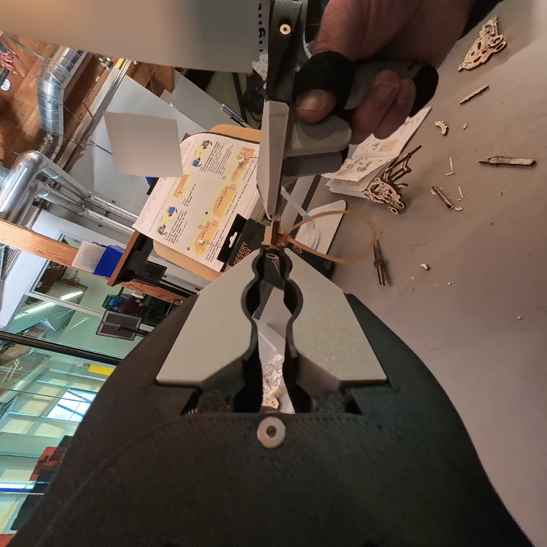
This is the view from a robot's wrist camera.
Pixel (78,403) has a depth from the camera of 444.2 centimetres.
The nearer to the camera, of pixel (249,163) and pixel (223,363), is pixel (223,363).
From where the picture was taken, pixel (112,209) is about 386.6 centimetres away.
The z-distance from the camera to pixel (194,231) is 49.8 centimetres.
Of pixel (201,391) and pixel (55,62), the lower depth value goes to pixel (201,391).
